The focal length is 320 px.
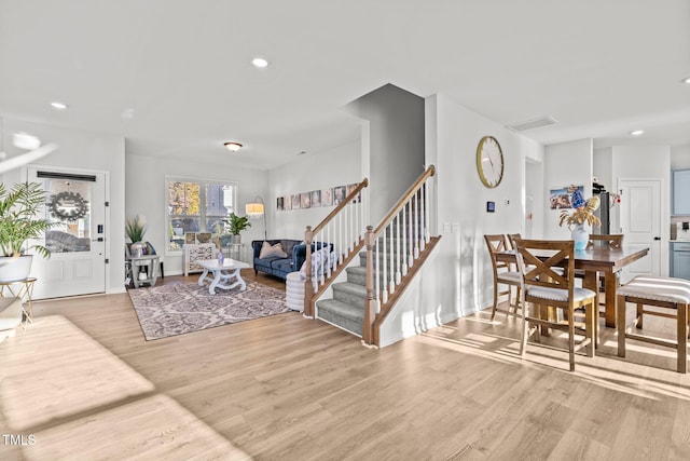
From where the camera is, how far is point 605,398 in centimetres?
215

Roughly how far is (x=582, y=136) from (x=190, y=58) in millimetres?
6088

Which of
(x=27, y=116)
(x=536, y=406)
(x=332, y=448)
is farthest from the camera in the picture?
(x=27, y=116)

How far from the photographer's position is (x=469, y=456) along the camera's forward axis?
5.38 ft

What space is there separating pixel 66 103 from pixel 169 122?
47.6 inches

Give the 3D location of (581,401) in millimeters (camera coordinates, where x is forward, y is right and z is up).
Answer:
(2127, 1583, -1140)

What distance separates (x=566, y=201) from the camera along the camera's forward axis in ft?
19.2

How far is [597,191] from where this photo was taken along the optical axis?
5.87 metres

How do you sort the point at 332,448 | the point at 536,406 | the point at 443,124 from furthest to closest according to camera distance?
1. the point at 443,124
2. the point at 536,406
3. the point at 332,448

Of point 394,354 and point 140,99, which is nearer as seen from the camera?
point 394,354

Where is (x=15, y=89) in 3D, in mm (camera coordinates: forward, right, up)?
(3666, -3798, 1629)

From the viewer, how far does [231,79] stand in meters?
3.46

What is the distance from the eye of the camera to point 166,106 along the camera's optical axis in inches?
168

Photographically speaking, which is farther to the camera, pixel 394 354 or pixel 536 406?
pixel 394 354

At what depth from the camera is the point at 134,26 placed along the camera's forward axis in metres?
2.54

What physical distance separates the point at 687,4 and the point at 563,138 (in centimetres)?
372

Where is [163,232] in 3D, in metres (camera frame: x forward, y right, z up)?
(7.59, -4.34, -0.05)

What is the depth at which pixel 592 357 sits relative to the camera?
278cm

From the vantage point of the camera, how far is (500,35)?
2562 mm

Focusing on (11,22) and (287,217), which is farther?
(287,217)

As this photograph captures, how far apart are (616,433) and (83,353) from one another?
13.6 ft

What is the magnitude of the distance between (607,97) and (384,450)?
4526mm

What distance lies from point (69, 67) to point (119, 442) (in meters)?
3.49
